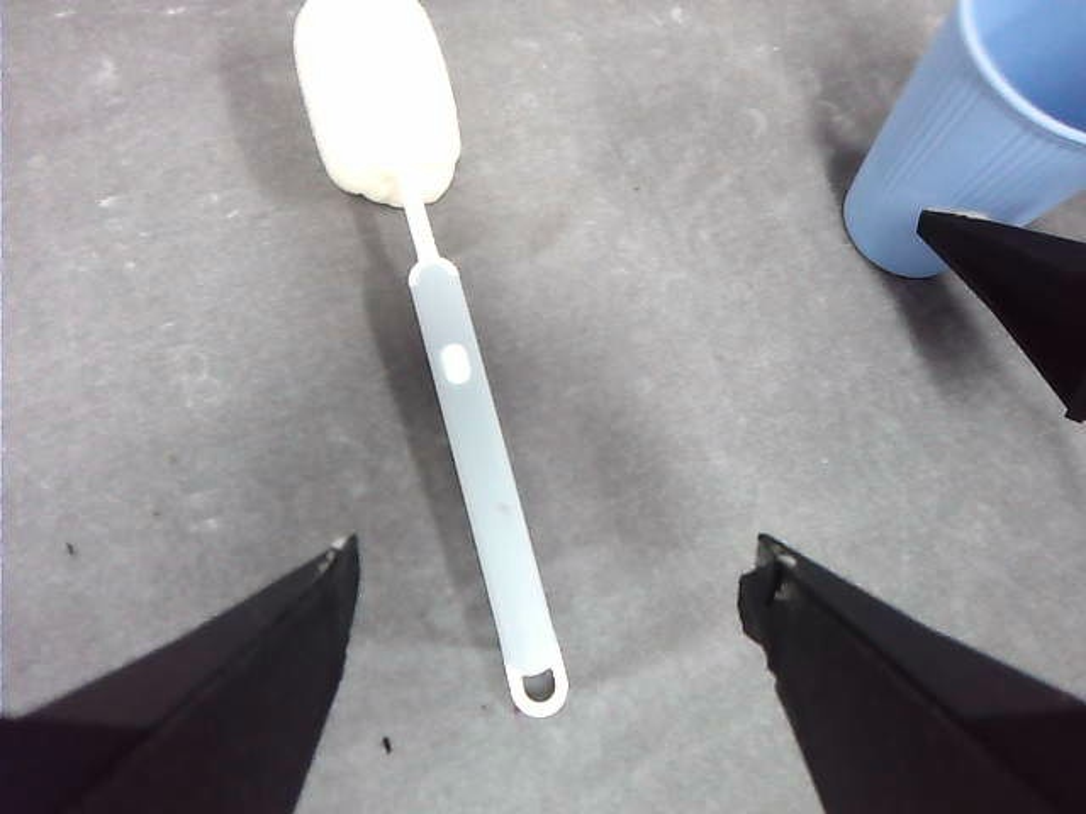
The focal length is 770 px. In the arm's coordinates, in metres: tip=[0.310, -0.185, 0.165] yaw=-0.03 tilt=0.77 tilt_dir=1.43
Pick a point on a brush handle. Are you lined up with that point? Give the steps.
Brush handle: pixel (487, 484)
Spot straight below the gripper: (512, 669)
Gap right in the image ≈ -0.011 m
Gap up in the image ≈ 0.061 m
Image right, in the arm's axes = (cos(yaw), sin(yaw)) = (cos(-0.03), sin(-0.03)) = (1.000, -0.030)
Image up, in the arm's axes = (-sin(yaw), cos(yaw)) = (0.030, 1.000)
Move = gap right × image right + gap up × image up = -0.011 × (1.000, -0.030) + 0.061 × (0.030, 1.000) = (-0.009, 0.061) m
Target = tip + move = (0.310, -0.185) + (-0.009, 0.061) = (0.301, -0.124) m
Length of the move = √((-0.009)² + 0.061²) = 0.062 m
Lined up (within 0.02 m)? 0.062 ≥ 0.02, so no
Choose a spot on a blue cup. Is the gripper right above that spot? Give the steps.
Blue cup: pixel (981, 134)
Spot straight below the gripper: (512, 669)
Gap right in the image ≈ 0.145 m
Gap up in the image ≈ 0.160 m
Image right, in the arm's axes = (cos(yaw), sin(yaw)) = (cos(-0.03), sin(-0.03)) = (1.000, -0.030)
Image up, in the arm's axes = (-sin(yaw), cos(yaw)) = (0.030, 1.000)
Move = gap right × image right + gap up × image up = 0.145 × (1.000, -0.030) + 0.160 × (0.030, 1.000) = (0.150, 0.156) m
Target = tip + move = (0.310, -0.185) + (0.150, 0.156) = (0.460, -0.029) m
Length of the move = √(0.150² + 0.156²) = 0.216 m
Lined up (within 0.02 m)? 0.216 ≥ 0.02, so no
